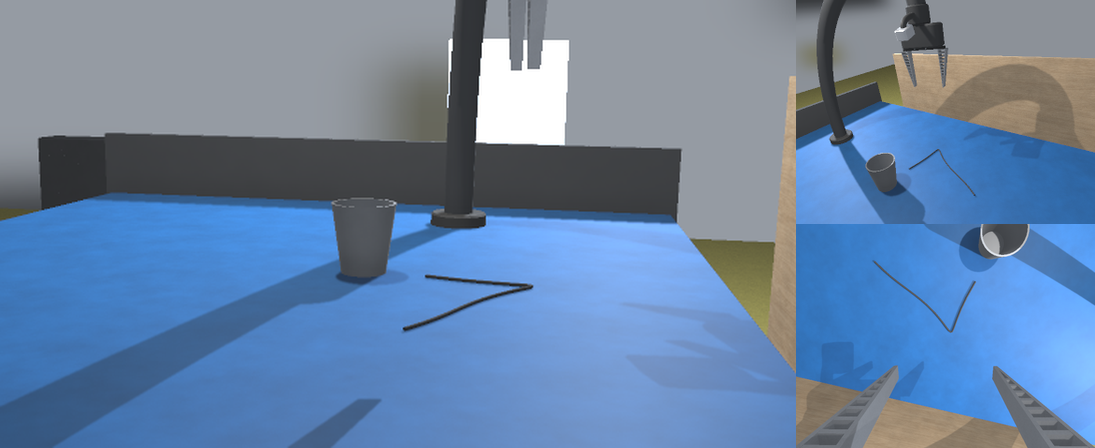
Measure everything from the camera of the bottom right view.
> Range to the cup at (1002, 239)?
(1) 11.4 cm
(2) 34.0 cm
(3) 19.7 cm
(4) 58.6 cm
2
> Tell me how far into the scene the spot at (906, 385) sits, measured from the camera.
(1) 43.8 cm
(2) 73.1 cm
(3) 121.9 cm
1
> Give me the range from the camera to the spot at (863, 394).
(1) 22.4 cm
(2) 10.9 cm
2
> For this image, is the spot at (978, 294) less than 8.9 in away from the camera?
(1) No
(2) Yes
1
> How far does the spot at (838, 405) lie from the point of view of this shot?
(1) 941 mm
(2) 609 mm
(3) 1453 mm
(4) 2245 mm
2
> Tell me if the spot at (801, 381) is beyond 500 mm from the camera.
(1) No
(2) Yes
2
